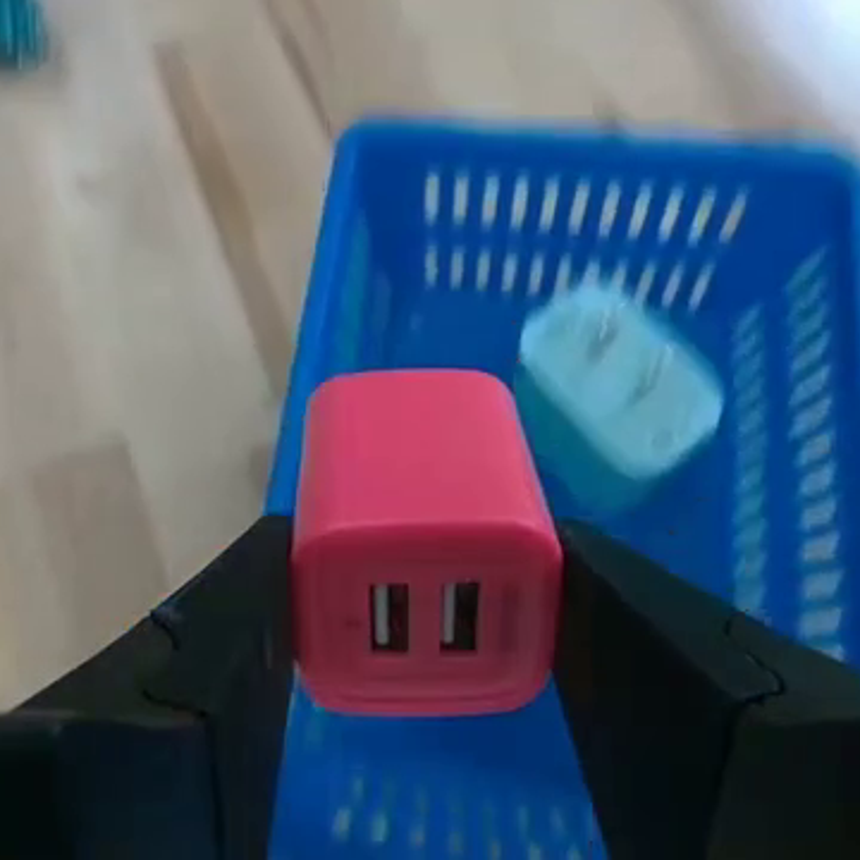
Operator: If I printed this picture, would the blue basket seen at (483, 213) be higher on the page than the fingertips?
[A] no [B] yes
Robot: B
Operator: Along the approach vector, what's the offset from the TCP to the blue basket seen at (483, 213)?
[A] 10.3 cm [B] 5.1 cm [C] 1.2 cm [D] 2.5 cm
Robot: A
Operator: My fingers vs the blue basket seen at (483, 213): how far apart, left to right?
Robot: 2.0 cm to the right.
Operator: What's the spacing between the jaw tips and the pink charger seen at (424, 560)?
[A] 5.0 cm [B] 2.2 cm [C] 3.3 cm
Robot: B
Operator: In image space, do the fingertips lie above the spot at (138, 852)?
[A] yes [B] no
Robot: A
